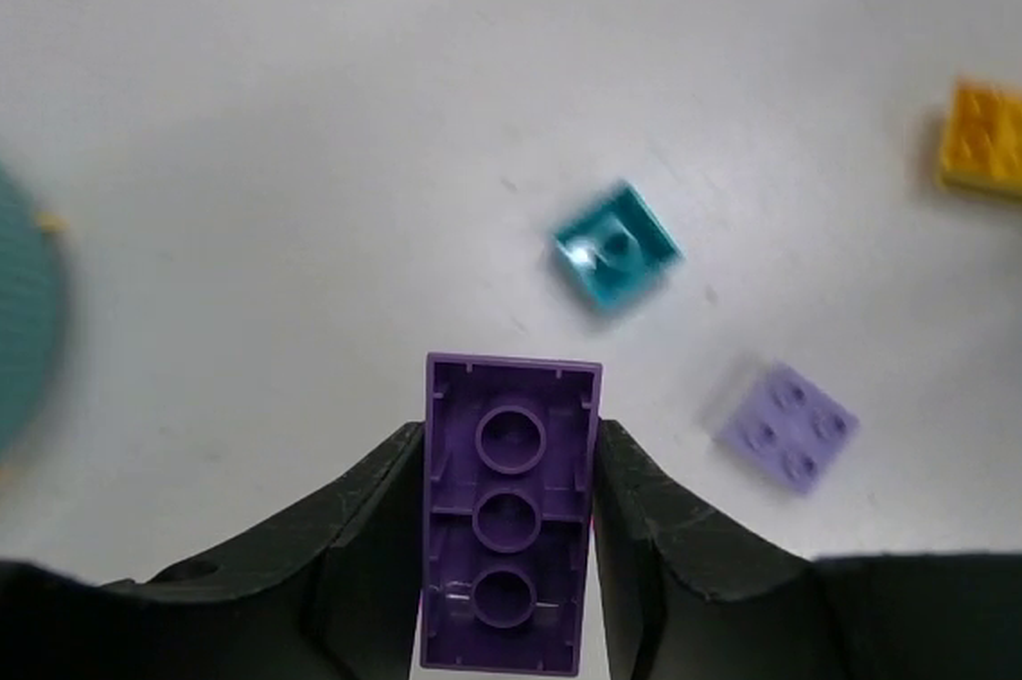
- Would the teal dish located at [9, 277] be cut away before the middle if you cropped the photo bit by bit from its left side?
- yes
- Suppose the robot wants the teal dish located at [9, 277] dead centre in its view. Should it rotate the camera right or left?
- left
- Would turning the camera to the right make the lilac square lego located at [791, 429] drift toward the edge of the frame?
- no
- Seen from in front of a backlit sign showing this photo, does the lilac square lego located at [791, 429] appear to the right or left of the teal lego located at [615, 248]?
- right
